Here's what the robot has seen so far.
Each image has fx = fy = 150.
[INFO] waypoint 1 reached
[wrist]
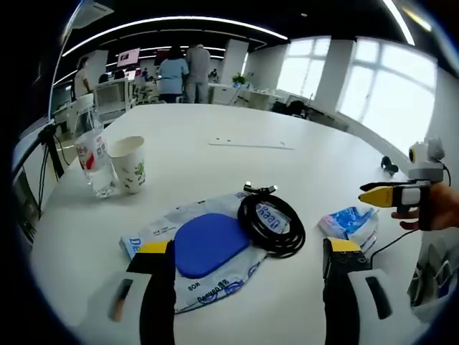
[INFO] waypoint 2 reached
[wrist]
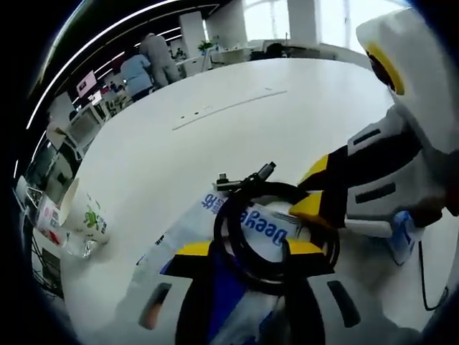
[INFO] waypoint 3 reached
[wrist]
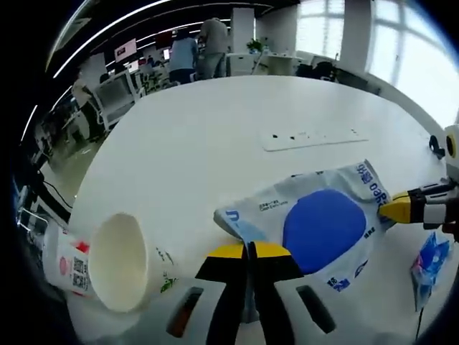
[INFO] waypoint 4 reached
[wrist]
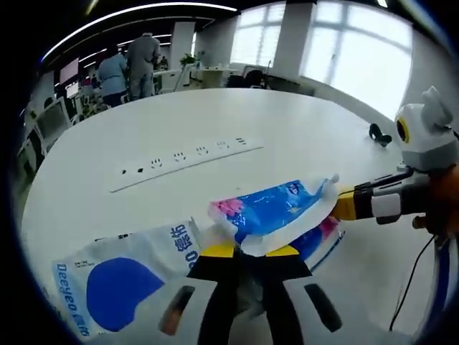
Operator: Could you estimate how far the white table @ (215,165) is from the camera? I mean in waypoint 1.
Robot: about 0.33 m
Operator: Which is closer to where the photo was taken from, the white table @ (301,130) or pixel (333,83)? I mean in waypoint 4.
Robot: the white table @ (301,130)
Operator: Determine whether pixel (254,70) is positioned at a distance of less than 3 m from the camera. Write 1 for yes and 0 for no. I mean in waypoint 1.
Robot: 0
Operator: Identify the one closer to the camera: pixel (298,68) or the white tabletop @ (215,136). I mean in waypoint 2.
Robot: the white tabletop @ (215,136)
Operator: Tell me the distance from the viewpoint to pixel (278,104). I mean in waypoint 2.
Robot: about 0.29 m
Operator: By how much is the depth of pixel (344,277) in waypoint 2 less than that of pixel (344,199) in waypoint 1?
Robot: 0.23 m
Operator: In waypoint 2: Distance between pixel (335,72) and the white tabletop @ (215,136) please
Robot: about 0.71 m
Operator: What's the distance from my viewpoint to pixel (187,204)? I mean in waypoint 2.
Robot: about 0.17 m
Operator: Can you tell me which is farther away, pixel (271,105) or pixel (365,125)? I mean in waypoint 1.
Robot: pixel (271,105)
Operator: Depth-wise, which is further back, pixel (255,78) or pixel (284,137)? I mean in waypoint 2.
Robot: pixel (255,78)
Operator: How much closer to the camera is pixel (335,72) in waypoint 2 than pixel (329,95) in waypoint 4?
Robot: 1.27 m
